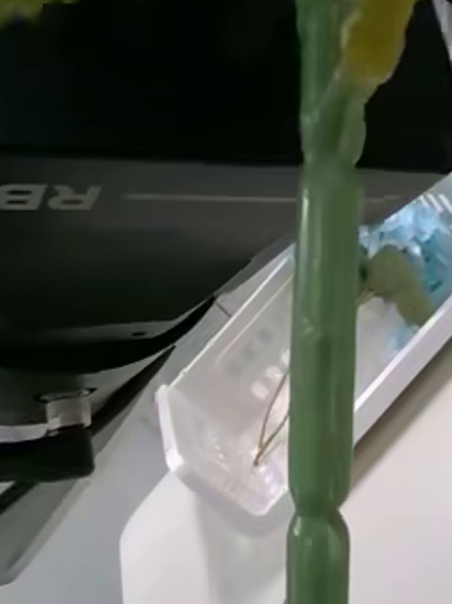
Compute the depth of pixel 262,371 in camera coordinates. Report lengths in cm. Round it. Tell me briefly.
Roughly 84 centimetres from the viewpoint.
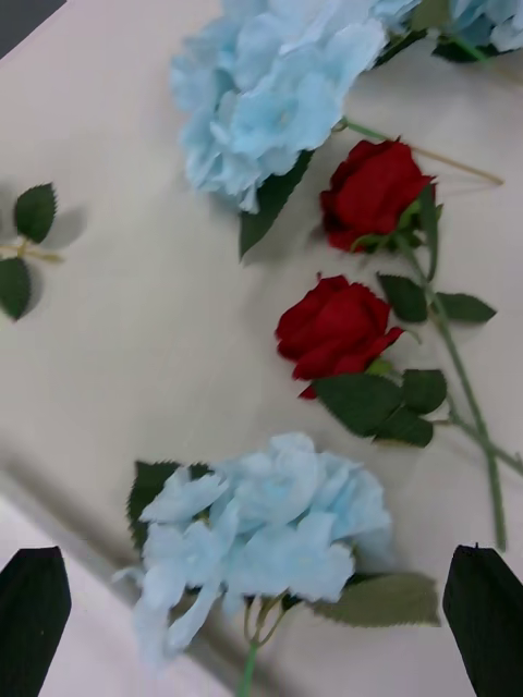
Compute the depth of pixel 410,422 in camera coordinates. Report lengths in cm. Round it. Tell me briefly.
Roughly 28 centimetres from the viewpoint.
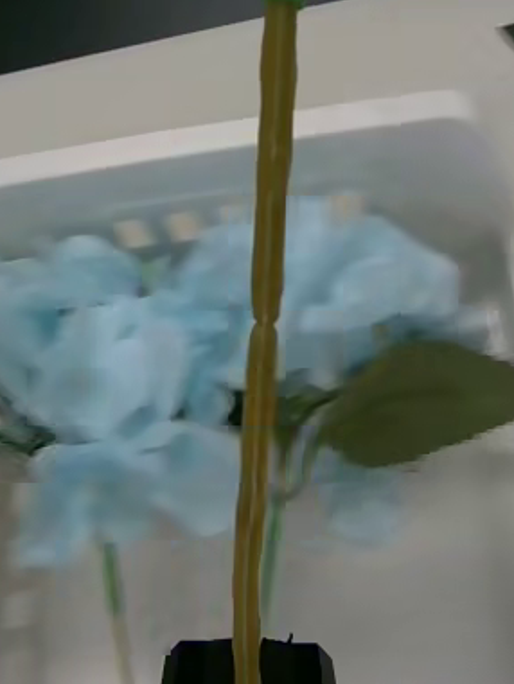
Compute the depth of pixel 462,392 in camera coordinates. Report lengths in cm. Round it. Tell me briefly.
Roughly 27 centimetres from the viewpoint.
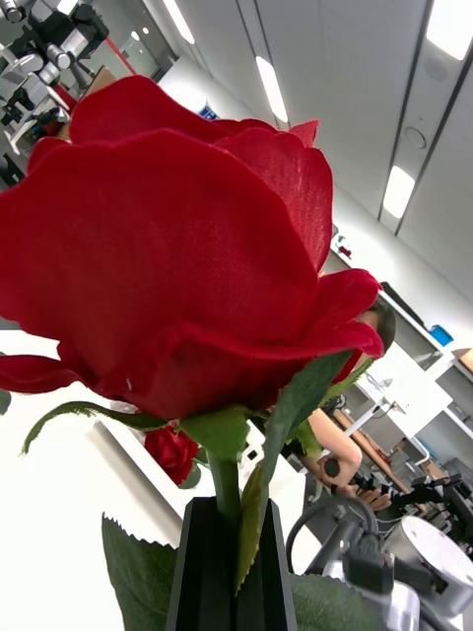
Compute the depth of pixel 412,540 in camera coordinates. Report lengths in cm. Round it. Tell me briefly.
Roughly 29 centimetres from the viewpoint.
